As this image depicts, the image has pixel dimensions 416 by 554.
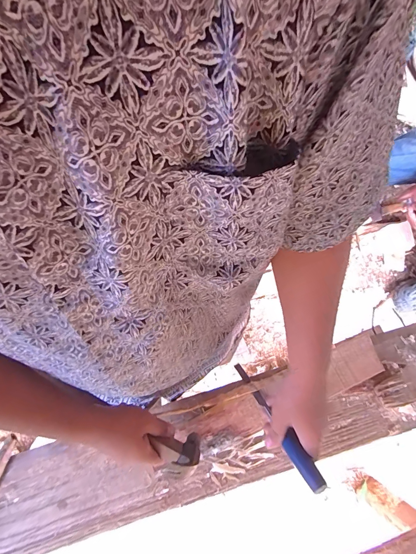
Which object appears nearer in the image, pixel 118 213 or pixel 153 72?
pixel 153 72

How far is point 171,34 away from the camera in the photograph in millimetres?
121

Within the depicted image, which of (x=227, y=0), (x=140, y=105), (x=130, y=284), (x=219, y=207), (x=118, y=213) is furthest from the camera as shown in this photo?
(x=130, y=284)

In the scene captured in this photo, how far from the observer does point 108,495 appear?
509 millimetres

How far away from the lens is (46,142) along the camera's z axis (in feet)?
0.458

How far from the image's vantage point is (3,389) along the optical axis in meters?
0.333

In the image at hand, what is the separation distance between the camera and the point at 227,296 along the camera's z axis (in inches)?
11.74

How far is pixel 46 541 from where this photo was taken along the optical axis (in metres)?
0.500

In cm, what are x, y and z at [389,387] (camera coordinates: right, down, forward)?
(30.8, 18.7, 52.0)

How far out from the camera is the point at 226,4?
11.2 centimetres

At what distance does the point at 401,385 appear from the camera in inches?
20.22

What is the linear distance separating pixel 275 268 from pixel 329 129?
19.8 centimetres

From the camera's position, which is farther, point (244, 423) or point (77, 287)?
point (244, 423)

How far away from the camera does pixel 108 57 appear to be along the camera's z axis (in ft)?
0.400

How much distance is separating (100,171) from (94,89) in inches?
1.31

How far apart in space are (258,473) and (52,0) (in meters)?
0.593

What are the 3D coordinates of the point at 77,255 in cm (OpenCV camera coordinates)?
(-8.1, -1.3, 19.1)

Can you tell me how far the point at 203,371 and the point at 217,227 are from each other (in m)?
0.370

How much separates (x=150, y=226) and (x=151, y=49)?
9.0 centimetres

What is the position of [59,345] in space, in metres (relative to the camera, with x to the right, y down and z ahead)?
(-0.123, 0.057, 0.255)

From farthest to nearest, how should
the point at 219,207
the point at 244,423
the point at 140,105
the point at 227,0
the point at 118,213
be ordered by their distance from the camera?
the point at 244,423 → the point at 219,207 → the point at 118,213 → the point at 140,105 → the point at 227,0

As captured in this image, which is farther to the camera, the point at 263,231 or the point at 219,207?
the point at 263,231
